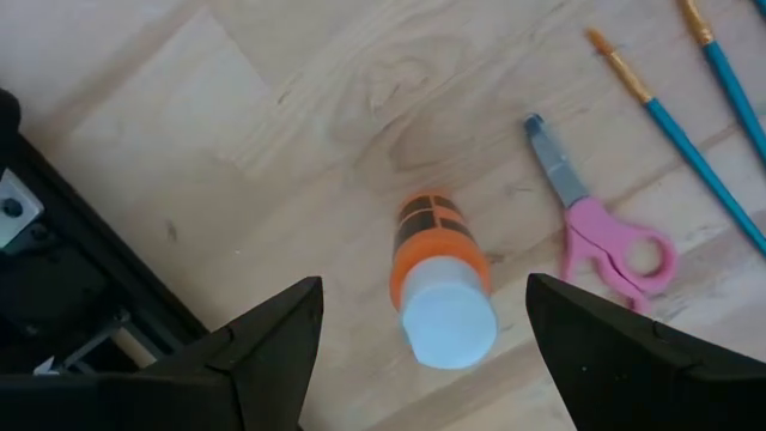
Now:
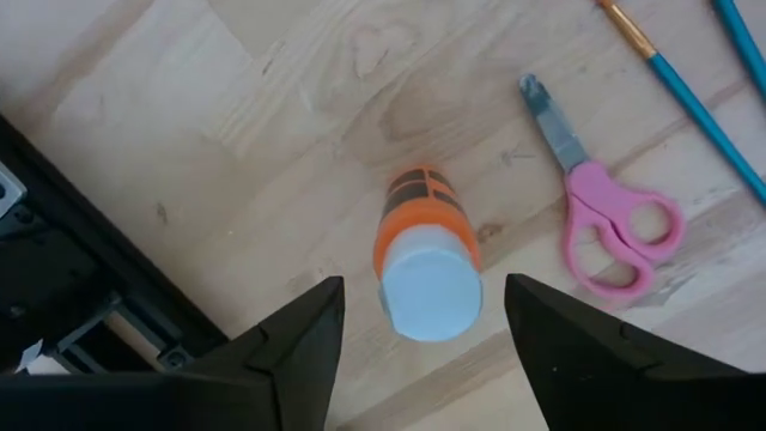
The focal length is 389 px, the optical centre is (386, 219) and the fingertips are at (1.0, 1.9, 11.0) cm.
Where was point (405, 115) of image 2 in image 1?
[414, 146]
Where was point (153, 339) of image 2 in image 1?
[160, 357]
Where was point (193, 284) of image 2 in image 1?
[199, 302]
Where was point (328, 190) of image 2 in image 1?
[339, 215]
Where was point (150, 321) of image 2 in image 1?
[157, 339]
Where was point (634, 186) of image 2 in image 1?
[631, 221]
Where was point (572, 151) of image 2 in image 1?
[572, 187]
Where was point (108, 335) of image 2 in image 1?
[115, 352]
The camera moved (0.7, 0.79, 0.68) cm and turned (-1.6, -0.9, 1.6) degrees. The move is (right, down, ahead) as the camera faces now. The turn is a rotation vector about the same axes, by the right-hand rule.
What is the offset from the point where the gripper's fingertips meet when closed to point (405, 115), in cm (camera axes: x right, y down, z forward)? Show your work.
Match in image 1: (414, 146)
Lens distortion: small
Without the rotation = (414, 146) rotated by (1.6, 0.9, -1.6) degrees = (418, 134)
Disparity in y = 134 - 115 = 19 px
Pixels from centre = 134 - 219 = -85 px
Depth = (focal length * move down - pixels from centre * move ahead) / disparity = (389 * 0.79 - (-85) * 0.68) / 19 = (307.31 - (-57.8)) / 19 = 365.11 / 19 = 19.2 cm
Right of the camera = (x - centre x) * depth / focal length = (405 - 386) * 19.2 / 389 = 0.9 cm
Down from the camera = (y - centre y) * depth / focal length = (115 - 219) * 19.2 / 389 = -5.1 cm
From the fingertips = (right, down, depth) - fingertips = (0.9, -5.1, 19.2) - (1.0, 1.9, 11.0) = (-0.1, -7.0, 8.2) cm
Between the fingers? no
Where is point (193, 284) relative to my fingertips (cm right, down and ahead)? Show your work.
Match in image 1: (199, 302)
Lens distortion: small
Without the rotation = (199, 302) rotated by (1.6, 0.9, -1.6) degrees = (210, 295)
Disparity in x = 210 - 193 = 17 px
Pixels from centre = 210 - 386 = -176 px
Depth = (focal length * move right - pixels from centre * move ahead) / disparity = (389 * 0.7 - (-176) * 0.68) / 17 = (272.3 - (-119.68)) / 17 = 391.98 / 17 = 23.1 cm
Right of the camera = (x - centre x) * depth / focal length = (193 - 386) * 23.1 / 389 = -11.5 cm
Down from the camera = (y - centre y) * depth / focal length = (284 - 219) * 23.1 / 389 = 3.9 cm
From the fingertips = (right, down, depth) - fingertips = (-11.5, 3.9, 23.1) - (1.0, 1.9, 11.0) = (-12.5, 2.0, 12.1) cm
Between the fingers? no
